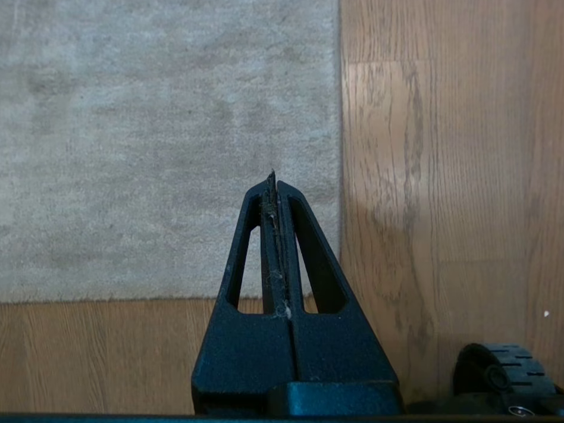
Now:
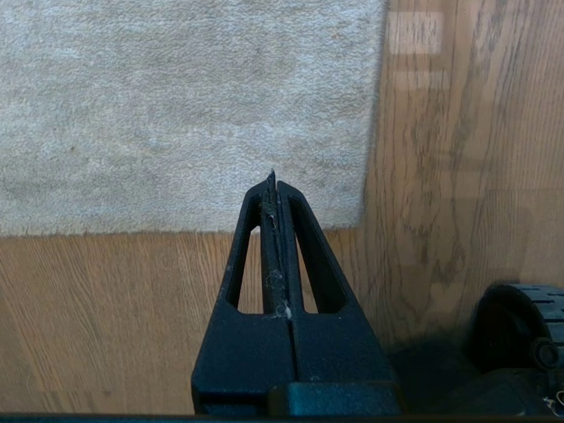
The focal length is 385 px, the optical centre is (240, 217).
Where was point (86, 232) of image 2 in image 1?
[111, 297]
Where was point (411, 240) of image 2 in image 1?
[384, 306]
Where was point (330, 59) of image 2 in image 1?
[305, 162]
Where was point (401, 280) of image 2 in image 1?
[382, 345]
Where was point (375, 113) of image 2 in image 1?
[342, 201]
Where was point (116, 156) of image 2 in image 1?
[144, 232]
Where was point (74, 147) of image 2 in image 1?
[112, 225]
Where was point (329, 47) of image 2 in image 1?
[304, 154]
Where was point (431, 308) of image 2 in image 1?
[413, 373]
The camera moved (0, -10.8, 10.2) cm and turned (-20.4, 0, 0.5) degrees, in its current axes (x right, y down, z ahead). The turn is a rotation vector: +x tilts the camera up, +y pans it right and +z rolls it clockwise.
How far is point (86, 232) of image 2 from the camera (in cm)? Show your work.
Same point in image 1: (111, 297)
Lens distortion: small
Corrected for the turn = (111, 297) rotated by (20.4, 0, -0.5) degrees = (112, 159)
Shift in y = 159 - 232 = -73 px
Pixels from centre = 159 - 217 = -58 px
Depth = (focal length * move down - pixels from centre * move ahead) / shift = (385 * (-10.8) - (-58) * 10.2) / (-73) = (-4158 - (-591.6)) / (-73) = -3566.4 / (-73) = 48.9 cm
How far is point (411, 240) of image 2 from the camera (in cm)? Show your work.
Same point in image 1: (384, 306)
Lens distortion: small
Corrected for the turn = (384, 306) rotated by (20.4, 0, -0.5) degrees = (382, 166)
Shift in y = 166 - 240 = -74 px
Pixels from centre = 166 - 217 = -51 px
Depth = (focal length * move down - pixels from centre * move ahead) / shift = (385 * (-10.8) - (-51) * 10.2) / (-74) = (-4158 - (-520.2)) / (-74) = -3637.8 / (-74) = 49.2 cm
